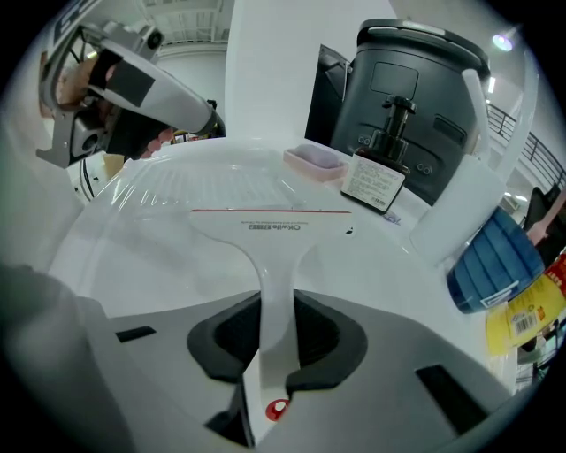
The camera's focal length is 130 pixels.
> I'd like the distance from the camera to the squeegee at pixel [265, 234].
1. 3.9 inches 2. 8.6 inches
1
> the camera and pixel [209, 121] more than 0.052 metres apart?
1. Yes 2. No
1
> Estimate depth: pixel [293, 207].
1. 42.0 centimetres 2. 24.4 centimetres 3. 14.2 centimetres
2
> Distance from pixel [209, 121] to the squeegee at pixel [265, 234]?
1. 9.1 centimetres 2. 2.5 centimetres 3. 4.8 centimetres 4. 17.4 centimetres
1
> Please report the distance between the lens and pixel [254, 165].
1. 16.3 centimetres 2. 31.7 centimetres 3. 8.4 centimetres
2
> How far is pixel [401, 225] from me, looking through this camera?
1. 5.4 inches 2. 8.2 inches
1
